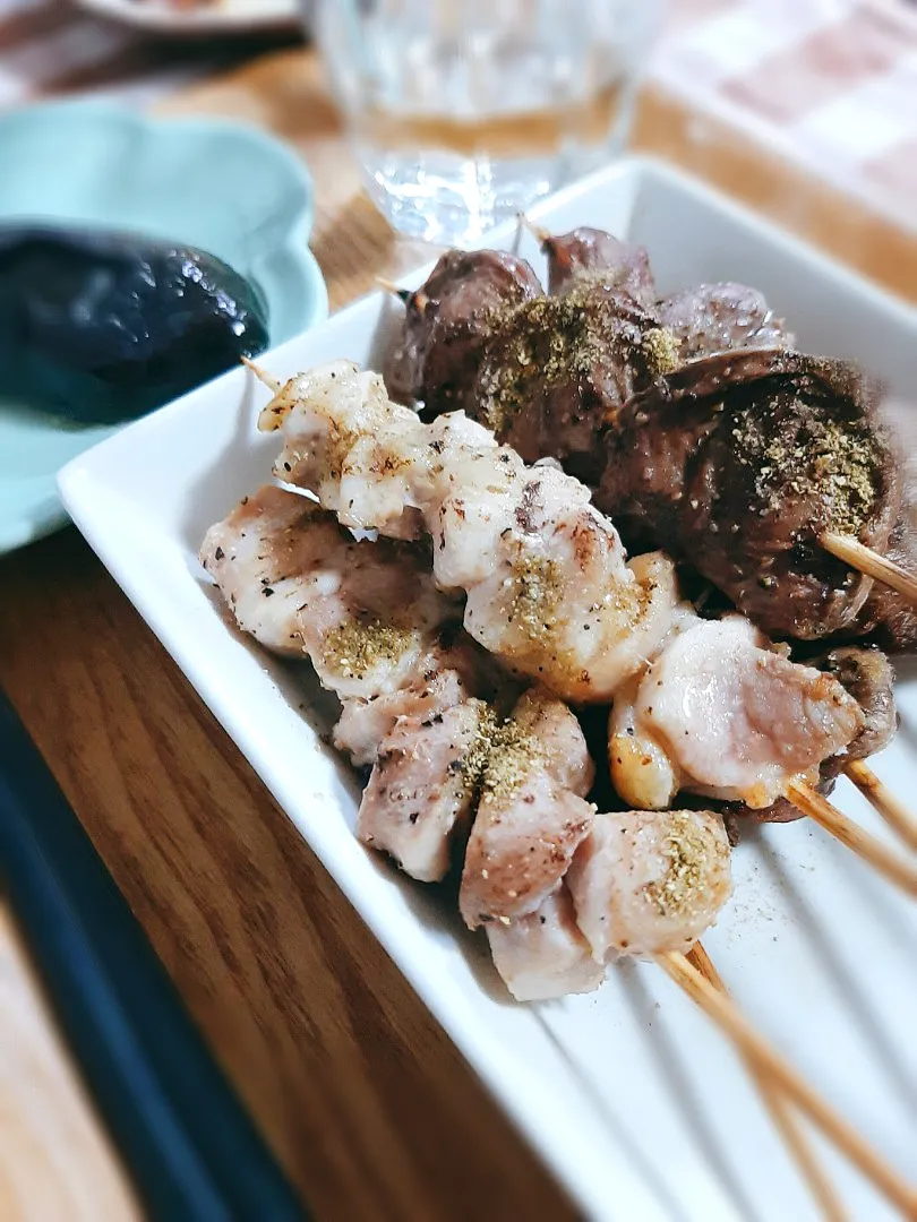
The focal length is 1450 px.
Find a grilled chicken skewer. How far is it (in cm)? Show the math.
Pixel: (469, 755)
Edge pixels: (233, 509), (652, 953)
Size in pixels = sqrt((652 - 233)^2 + (953 - 509)^2) = 610 px
Real size: about 9.0 cm
Depth = focal length * real size / size in pixels = 1450 * 9.0 / 610 = 21.4 cm
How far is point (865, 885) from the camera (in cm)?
23.7
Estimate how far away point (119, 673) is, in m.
0.265
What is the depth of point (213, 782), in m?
0.251
